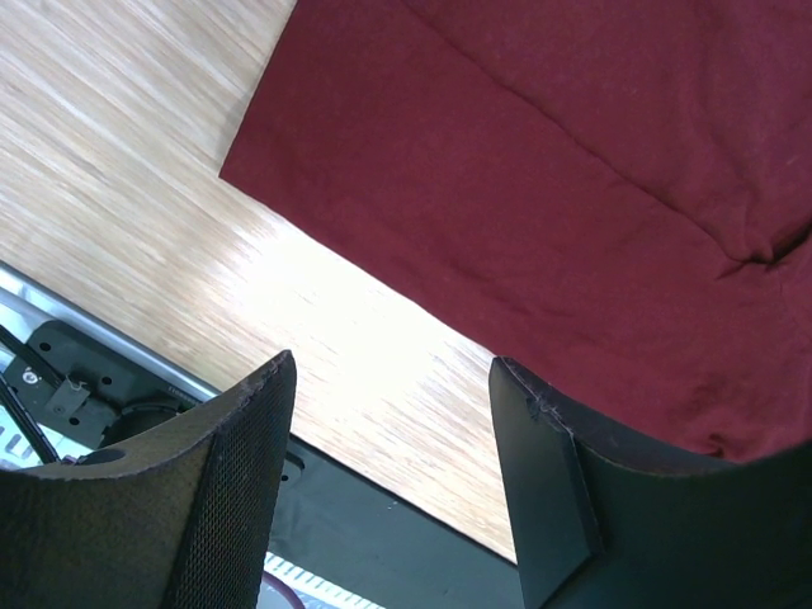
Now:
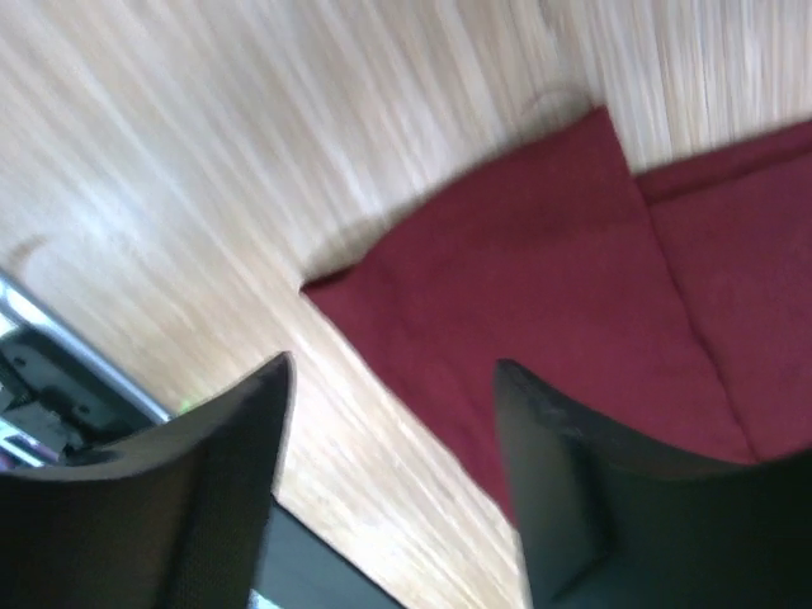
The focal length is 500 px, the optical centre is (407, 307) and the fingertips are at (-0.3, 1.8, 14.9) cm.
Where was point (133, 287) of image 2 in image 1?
[108, 239]
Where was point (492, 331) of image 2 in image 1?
[365, 151]
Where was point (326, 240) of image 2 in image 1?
[221, 131]
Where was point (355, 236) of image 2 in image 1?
[236, 115]
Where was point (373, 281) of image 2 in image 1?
[261, 141]
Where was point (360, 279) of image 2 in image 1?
[252, 144]
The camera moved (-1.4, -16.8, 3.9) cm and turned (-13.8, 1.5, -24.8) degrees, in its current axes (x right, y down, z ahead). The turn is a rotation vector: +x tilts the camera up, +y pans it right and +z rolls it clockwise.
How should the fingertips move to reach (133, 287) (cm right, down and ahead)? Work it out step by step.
Match in image 1: (108, 239)
Lens distortion: small
Without the rotation = (108, 239) rotated by (13.8, -1.5, 24.8) degrees = (150, -30)
Parallax in y = -30 − 287 = -317 px
Pixels from centre = -30 − 307 = -337 px
Depth = (focal length × move down − pixels from centre × move ahead) ÷ parallax = (500 × (-16.8) − (-337) × 3.9) ÷ (-317) = (-8400 − (-1314.3)) ÷ (-317) = -7085.7 ÷ (-317) = 22.4 cm
Right of the camera = (x − centre x) × depth ÷ focal length = (133 − 407) × 22.4 ÷ 500 = -12.3 cm
Down from the camera = (y − centre y) × depth ÷ focal length = (287 − 307) × 22.4 ÷ 500 = -0.9 cm
From the fingertips = (right, down, depth) − fingertips = (-12.3, -0.9, 22.4) − (-0.3, 1.8, 14.9) = (-12.0, -2.7, 7.5) cm
Between the fingers? no
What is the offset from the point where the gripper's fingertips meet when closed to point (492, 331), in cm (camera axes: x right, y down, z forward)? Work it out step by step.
Match in image 1: (365, 151)
Lens distortion: small
Without the rotation = (365, 151) rotated by (13.8, -1.5, 24.8) degrees = (452, 2)
Parallax in y = 2 − 331 = -329 px
Pixels from centre = 2 − 307 = -305 px
Depth = (focal length × move down − pixels from centre × move ahead) ÷ parallax = (500 × (-16.8) − (-305) × 3.9) ÷ (-329) = (-8400 − (-1189.5)) ÷ (-329) = -7210.5 ÷ (-329) = 21.9 cm
Right of the camera = (x − centre x) × depth ÷ focal length = (492 − 407) × 21.9 ÷ 500 = 3.7 cm
Down from the camera = (y − centre y) × depth ÷ focal length = (331 − 307) × 21.9 ÷ 500 = 1.1 cm
From the fingertips = (right, down, depth) − fingertips = (3.7, 1.1, 21.9) − (-0.3, 1.8, 14.9) = (4.0, -0.7, 7.0) cm
Between the fingers? no
